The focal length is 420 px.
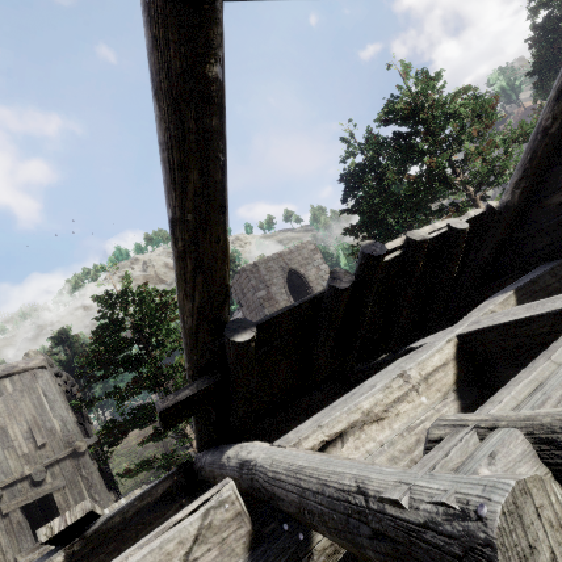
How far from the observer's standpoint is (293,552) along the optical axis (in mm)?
3045

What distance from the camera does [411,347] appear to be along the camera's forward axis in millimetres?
4712

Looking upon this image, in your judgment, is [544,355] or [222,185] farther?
[222,185]

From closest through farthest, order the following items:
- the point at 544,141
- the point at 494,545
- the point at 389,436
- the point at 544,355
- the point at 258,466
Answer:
the point at 494,545 → the point at 544,355 → the point at 258,466 → the point at 389,436 → the point at 544,141

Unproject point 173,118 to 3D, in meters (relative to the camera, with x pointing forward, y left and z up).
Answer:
(2.68, 0.69, 1.06)

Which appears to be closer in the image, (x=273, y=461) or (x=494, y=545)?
(x=494, y=545)

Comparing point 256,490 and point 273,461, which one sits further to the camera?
point 256,490

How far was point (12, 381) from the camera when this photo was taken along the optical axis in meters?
12.5

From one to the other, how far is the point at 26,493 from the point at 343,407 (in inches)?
450

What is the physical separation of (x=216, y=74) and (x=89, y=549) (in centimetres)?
484

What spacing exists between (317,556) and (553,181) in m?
5.08

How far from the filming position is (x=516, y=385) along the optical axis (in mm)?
1980

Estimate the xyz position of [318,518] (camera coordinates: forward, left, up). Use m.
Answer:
(2.28, -0.20, -1.19)

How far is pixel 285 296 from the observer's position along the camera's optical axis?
29.3 metres

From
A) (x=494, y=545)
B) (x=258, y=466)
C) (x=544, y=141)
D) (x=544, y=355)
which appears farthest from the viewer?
(x=544, y=141)

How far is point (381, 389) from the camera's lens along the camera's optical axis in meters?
3.64

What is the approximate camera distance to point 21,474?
11.8 metres

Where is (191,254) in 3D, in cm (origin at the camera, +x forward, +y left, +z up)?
(340, 70, 23)

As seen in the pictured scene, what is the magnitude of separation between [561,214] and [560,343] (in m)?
3.95

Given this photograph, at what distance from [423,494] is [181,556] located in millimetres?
1977

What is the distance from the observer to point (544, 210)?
5.42m

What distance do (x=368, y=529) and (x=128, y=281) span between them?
1627 centimetres

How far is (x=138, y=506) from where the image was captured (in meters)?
5.05
